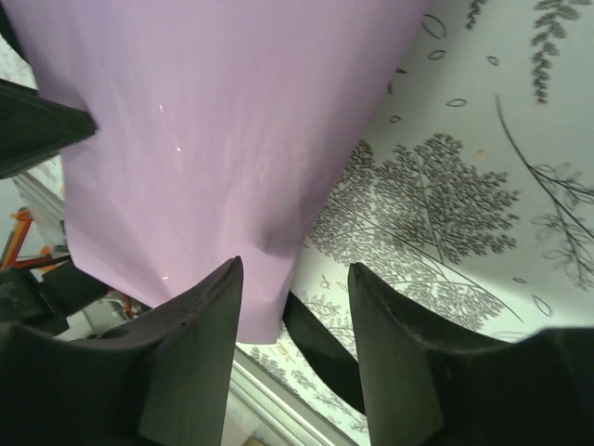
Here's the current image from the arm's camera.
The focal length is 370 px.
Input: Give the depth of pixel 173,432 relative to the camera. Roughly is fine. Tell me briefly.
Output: The camera sees pixel 173,432 at a depth of 74mm.
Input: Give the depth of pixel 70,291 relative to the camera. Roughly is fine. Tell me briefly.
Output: The camera sees pixel 70,291 at a depth of 433mm.
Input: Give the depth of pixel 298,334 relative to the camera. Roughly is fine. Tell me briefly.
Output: The camera sees pixel 298,334 at a depth of 237mm.
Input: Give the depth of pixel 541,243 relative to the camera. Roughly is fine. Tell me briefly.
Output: The camera sees pixel 541,243 at a depth of 114mm.
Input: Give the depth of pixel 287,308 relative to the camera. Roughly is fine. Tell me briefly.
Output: The camera sees pixel 287,308 at a depth of 230mm.
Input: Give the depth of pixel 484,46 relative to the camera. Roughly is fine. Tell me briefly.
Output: The camera sees pixel 484,46 at a depth of 100mm.
